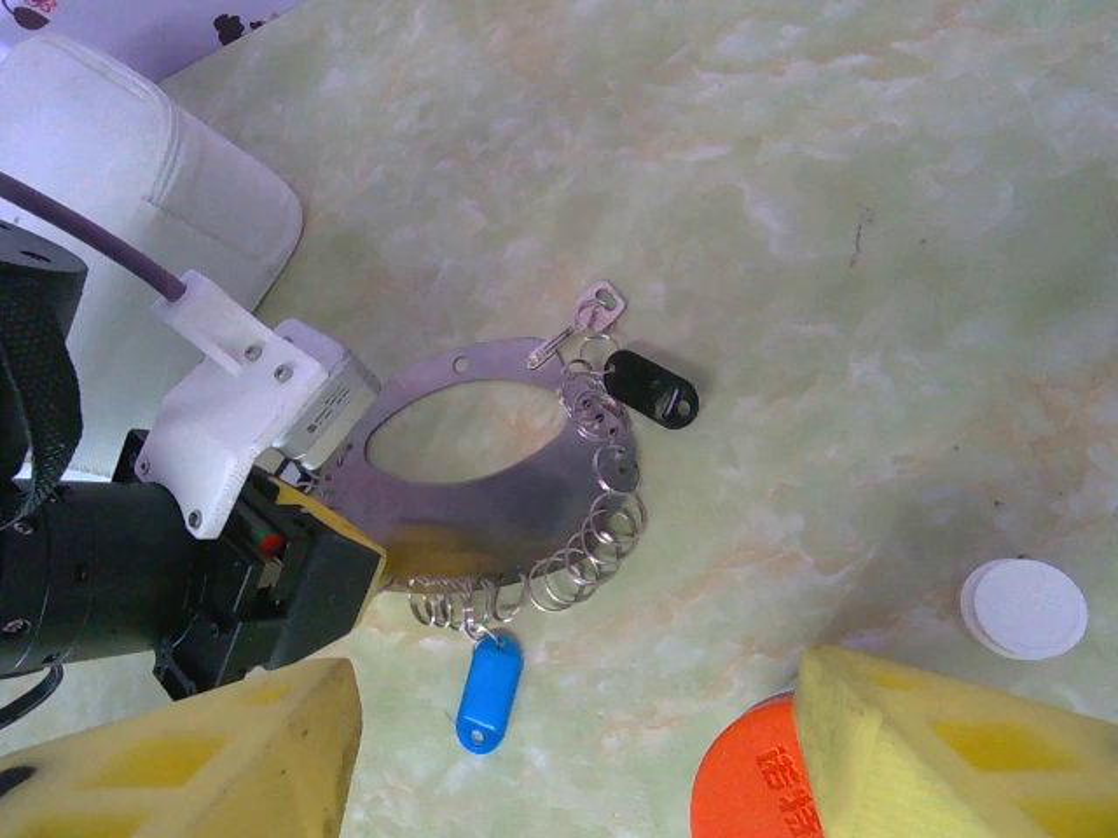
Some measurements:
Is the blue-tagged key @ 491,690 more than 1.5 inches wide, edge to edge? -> no
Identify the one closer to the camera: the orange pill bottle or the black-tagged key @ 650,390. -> the orange pill bottle
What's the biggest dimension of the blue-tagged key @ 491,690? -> 2.0 inches
